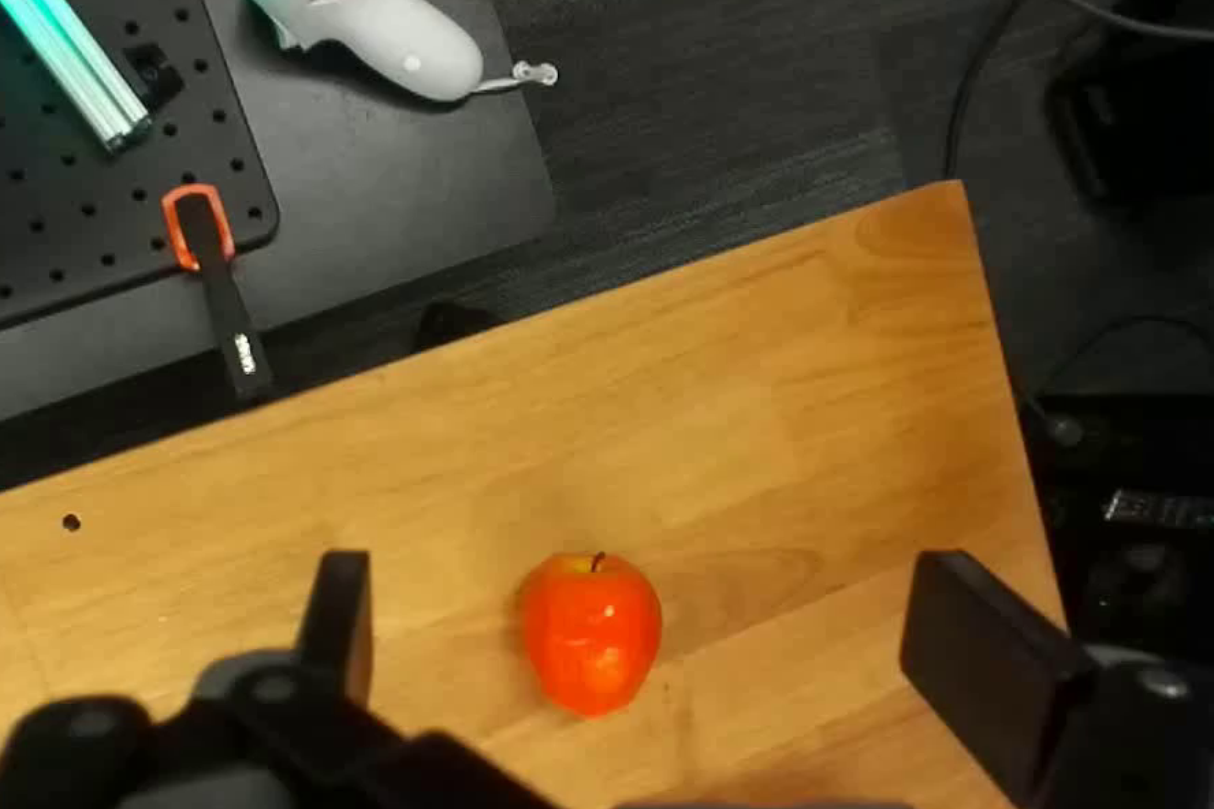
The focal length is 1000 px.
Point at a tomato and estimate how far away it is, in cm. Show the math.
Location: (592, 640)
Endpoints: (588, 554), (588, 718)
Span in pixels = 718 - 554 = 164 px
Actual span ≈ 8.7 cm
Depth = focal length · actual span / span in pixels = 1000 · 8.7 / 164 = 53.0 cm
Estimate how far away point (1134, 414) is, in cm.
117.6
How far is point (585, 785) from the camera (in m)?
0.586
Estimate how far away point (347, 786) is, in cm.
9.2
